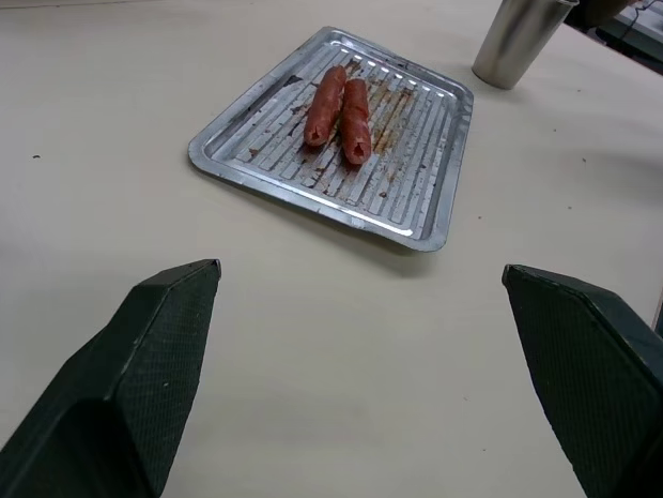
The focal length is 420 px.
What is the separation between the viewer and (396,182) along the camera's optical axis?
0.252m

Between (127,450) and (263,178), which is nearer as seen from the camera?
(127,450)

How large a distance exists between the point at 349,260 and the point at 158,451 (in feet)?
0.461

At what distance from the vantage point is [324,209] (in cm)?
20.8

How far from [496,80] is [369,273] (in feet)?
1.052

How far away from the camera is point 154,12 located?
0.979ft

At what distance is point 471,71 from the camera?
43.5 centimetres

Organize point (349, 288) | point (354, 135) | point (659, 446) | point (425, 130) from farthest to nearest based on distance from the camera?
1. point (425, 130)
2. point (354, 135)
3. point (349, 288)
4. point (659, 446)

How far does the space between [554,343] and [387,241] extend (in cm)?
14.1

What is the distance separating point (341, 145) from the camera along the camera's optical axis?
0.263 m

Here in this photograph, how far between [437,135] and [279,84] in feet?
0.389

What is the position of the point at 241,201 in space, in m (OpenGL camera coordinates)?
(-0.043, 0.023, -0.204)

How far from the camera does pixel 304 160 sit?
242mm

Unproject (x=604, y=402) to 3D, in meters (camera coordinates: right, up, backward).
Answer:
(0.043, -0.024, -0.066)

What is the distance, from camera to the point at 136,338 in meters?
0.064

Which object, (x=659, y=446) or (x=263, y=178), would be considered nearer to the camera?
(x=659, y=446)

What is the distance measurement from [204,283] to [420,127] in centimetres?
25.5

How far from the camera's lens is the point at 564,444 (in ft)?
0.244

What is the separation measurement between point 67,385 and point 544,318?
0.083 meters

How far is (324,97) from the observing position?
0.273m

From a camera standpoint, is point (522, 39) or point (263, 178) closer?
point (263, 178)

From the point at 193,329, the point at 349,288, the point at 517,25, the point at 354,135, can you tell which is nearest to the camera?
the point at 193,329

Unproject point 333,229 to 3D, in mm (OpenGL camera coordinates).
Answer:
(1, 10, -212)
